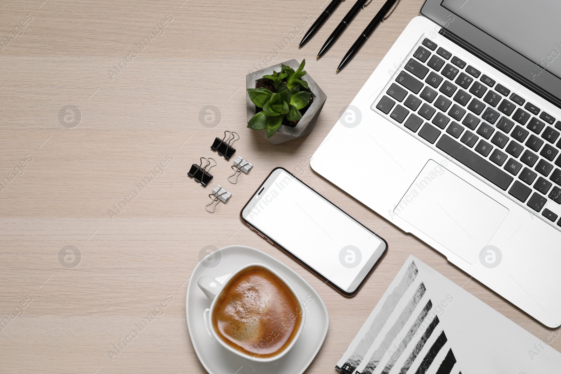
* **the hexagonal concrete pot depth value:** 19.1 inches.
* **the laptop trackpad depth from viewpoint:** 19.8 inches.
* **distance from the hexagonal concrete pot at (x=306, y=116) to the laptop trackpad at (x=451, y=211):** 7.2 inches.
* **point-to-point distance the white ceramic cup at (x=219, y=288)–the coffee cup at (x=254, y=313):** 1.7 inches.
